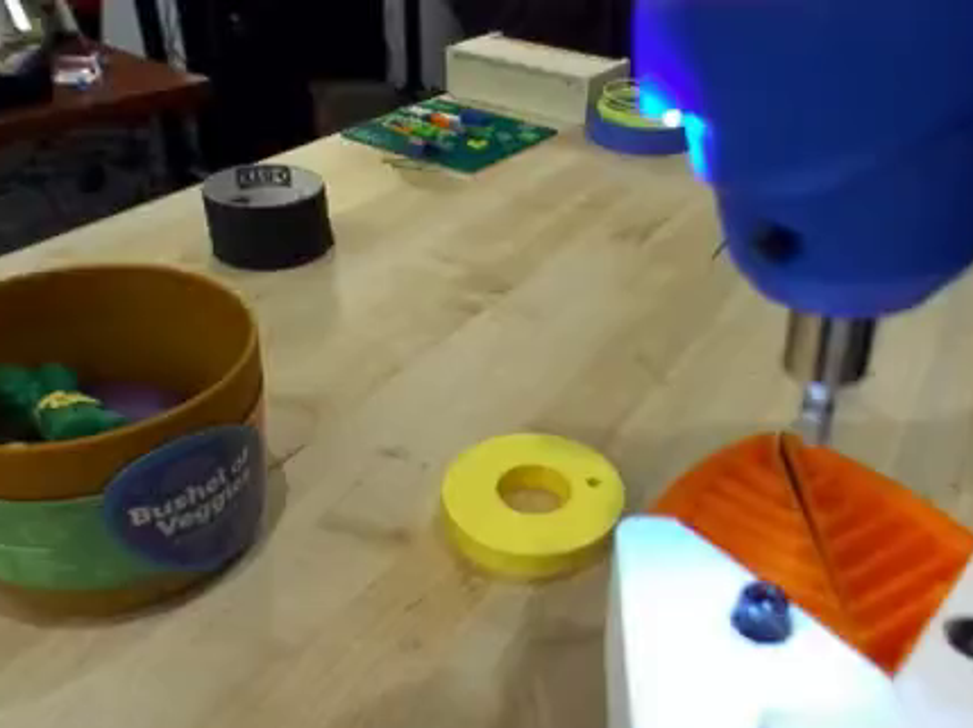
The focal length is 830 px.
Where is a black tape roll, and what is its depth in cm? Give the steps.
Position in the image: (271, 216)
Edges: (208, 224), (327, 209)
Span in the image = √((327 - 208)² + (224 - 209)²) = 120 px
Real span ≈ 8.1 cm
Depth = focal length · real span / span in the image = 830 · 8.1 / 120 = 56.0 cm
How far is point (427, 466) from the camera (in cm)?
43.2
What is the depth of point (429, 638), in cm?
34.3
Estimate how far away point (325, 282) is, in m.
0.58
